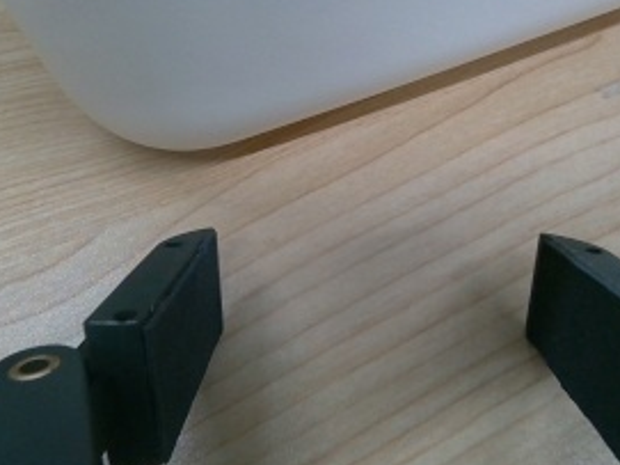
1. Is it the spot at 394,117 or the spot at 250,459 that's farther from the camera?
[1] the spot at 394,117 [2] the spot at 250,459
[1] the spot at 394,117
2. Is the spot at 442,88 out past 10 in from the camera?
[1] No [2] Yes
[1] No
3. Depth-wise, which is further back, the spot at 342,136 or the spot at 353,395?
[1] the spot at 353,395 [2] the spot at 342,136
[2] the spot at 342,136
4. Estimate the distance that separates the spot at 442,88 and the spot at 37,376. [inches] Round it.
5 in
5. Is the spot at 37,376 more than 1 in from where the picture was taken?
[1] Yes [2] No
[1] Yes
